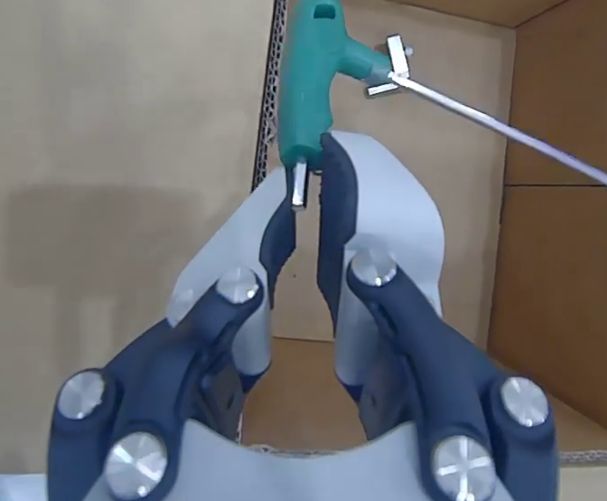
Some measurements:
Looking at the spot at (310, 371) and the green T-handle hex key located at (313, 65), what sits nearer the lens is the green T-handle hex key located at (313, 65).
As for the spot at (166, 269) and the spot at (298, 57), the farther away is the spot at (166, 269).
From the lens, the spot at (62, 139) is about sixteen centimetres away.
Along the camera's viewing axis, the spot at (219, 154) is eighteen centimetres out.
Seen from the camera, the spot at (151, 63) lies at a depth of sixteen centimetres.
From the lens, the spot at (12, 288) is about sixteen centimetres away.
